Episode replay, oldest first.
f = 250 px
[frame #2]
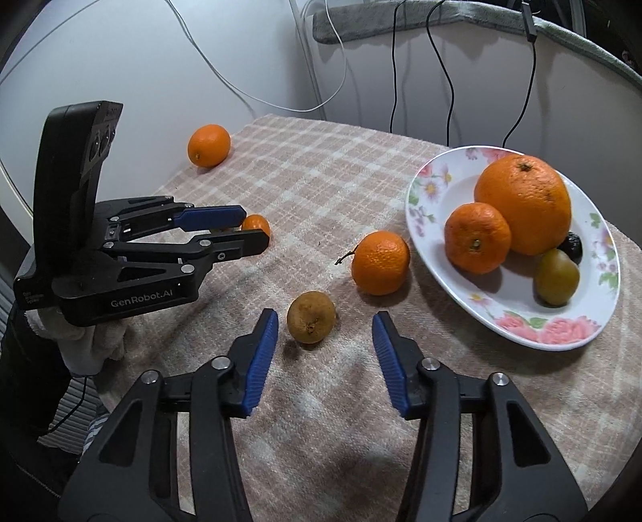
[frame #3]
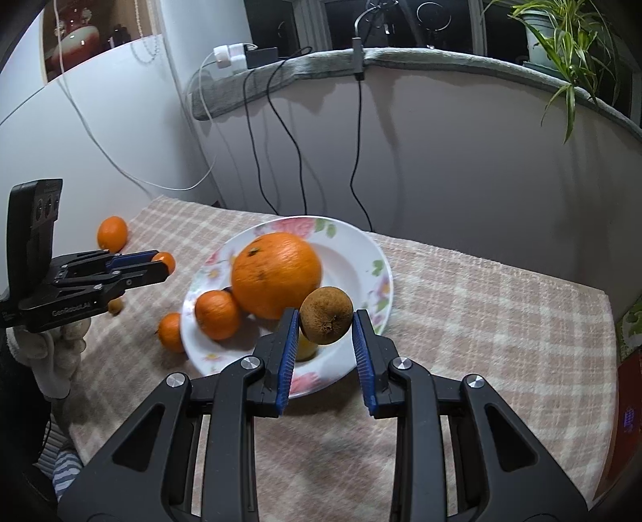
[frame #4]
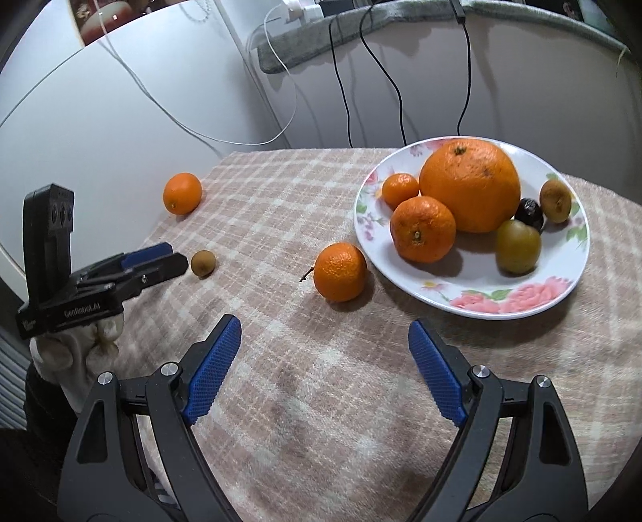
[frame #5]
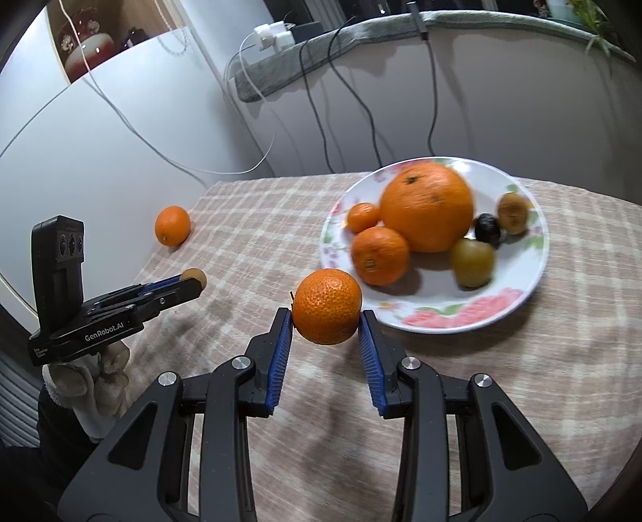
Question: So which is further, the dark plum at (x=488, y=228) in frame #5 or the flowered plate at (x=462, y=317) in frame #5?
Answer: the dark plum

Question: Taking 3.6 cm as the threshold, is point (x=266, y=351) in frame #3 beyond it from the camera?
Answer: yes

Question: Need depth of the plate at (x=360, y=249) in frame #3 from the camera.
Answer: about 21.3 cm

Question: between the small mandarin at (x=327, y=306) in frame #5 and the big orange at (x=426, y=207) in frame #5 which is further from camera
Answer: the big orange

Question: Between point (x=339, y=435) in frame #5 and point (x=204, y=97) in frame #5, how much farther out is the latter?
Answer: about 30.7 cm

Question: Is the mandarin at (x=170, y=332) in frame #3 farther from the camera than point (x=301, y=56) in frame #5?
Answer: no

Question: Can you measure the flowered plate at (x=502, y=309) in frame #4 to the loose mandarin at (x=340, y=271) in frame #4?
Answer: about 9.2 cm

